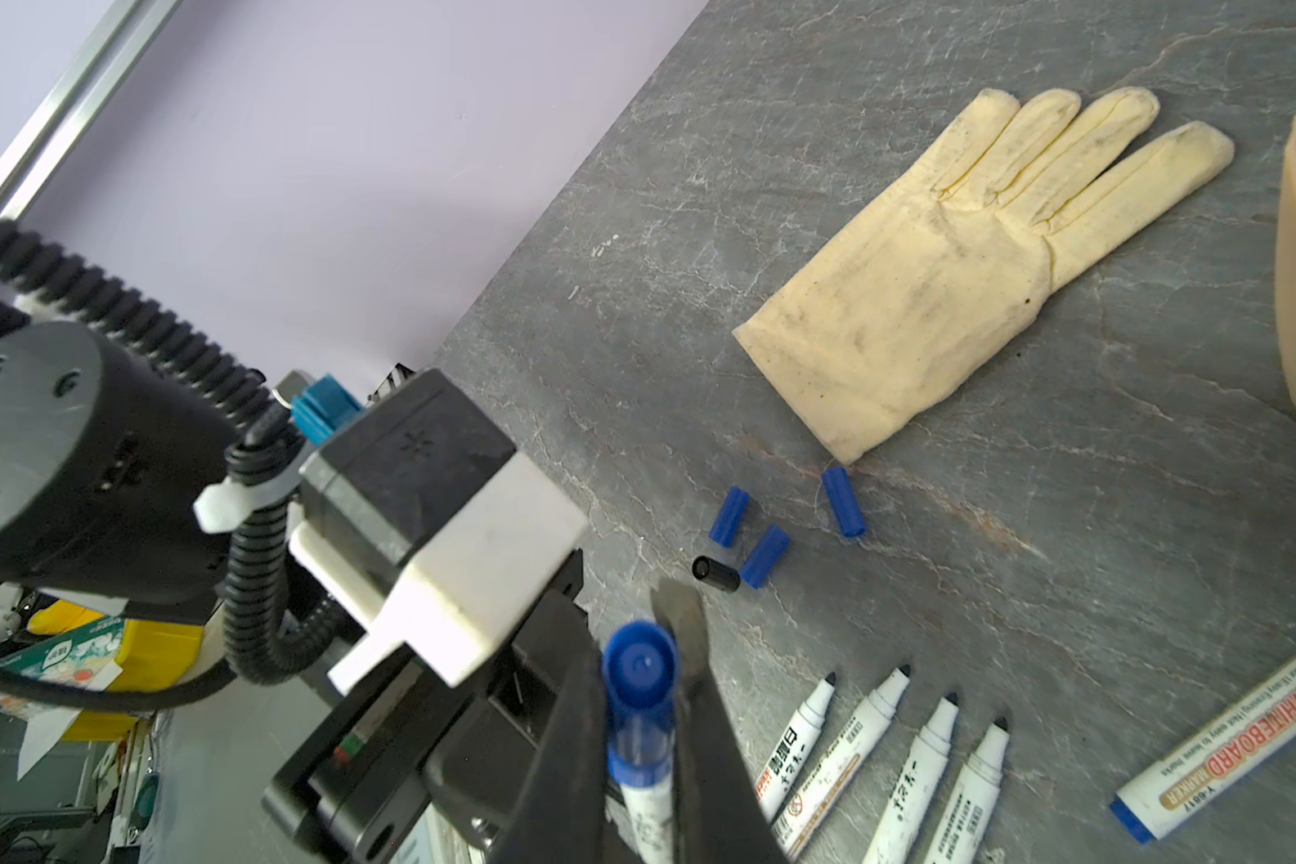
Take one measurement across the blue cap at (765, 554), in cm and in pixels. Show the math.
Actual size ≈ 3.5 cm
Edge pixels: (747, 584), (781, 530)
Size in pixels = √((781 − 747)² + (584 − 530)²) = 64 px
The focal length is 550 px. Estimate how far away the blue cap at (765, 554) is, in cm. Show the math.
Depth = focal length × actual size ÷ size in pixels = 550 × 3.5 ÷ 64 = 30.1 cm
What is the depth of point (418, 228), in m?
0.666
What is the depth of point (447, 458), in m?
0.103
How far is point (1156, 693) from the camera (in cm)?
20.9
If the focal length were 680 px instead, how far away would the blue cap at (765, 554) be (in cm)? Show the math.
Depth = focal length × actual size ÷ size in pixels = 680 × 3.5 ÷ 64 = 37.2 cm
